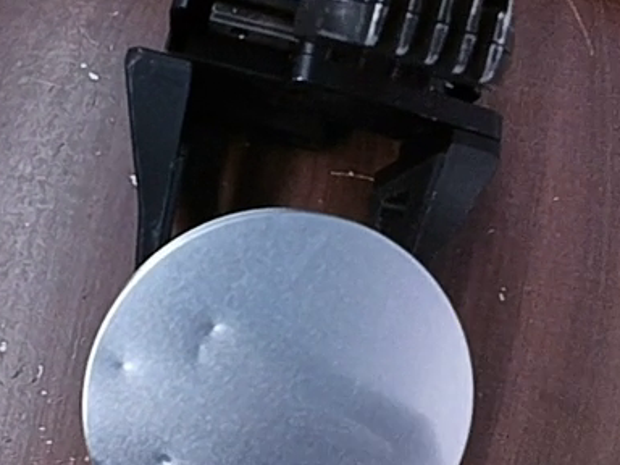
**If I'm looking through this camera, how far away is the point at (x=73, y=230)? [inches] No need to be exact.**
8

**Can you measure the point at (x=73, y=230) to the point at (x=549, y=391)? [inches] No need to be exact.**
9

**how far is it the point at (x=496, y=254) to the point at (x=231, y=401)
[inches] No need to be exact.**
6

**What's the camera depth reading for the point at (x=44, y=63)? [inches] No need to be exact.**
8

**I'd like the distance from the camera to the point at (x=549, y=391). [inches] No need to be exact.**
9

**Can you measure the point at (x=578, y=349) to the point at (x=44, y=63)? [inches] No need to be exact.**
11

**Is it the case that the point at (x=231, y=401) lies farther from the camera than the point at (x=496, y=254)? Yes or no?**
No.

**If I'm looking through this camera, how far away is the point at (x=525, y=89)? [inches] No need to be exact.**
10

